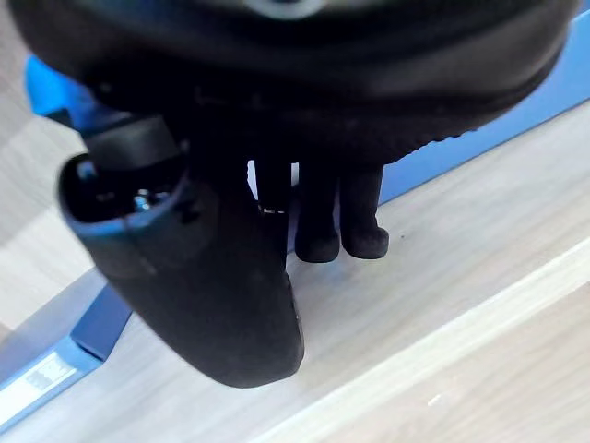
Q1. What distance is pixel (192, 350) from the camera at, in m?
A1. 0.07 metres

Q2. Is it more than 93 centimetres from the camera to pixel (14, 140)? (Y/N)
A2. N

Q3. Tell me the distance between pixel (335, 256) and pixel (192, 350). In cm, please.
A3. 7 centimetres

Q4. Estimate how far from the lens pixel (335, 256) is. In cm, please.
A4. 12 centimetres

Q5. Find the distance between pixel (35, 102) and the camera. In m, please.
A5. 0.06 metres

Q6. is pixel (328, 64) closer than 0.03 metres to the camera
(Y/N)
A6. N

